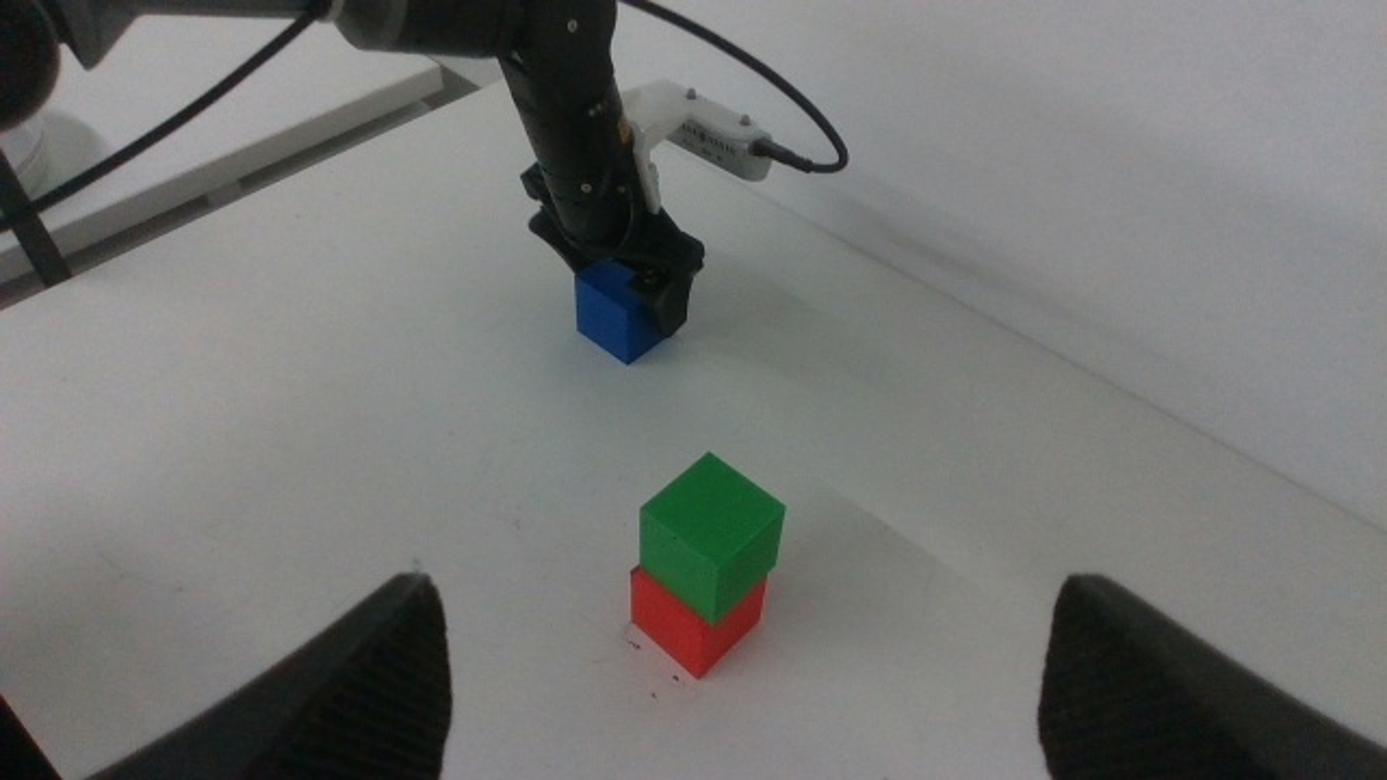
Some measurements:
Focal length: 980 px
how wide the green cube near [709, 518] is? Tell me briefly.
roughly 0.068 meters

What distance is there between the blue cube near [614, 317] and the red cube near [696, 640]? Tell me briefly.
Around 0.231 meters.

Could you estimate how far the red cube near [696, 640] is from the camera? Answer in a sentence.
Its depth is about 0.492 meters.

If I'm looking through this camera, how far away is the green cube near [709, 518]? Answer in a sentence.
The depth is 0.457 meters.

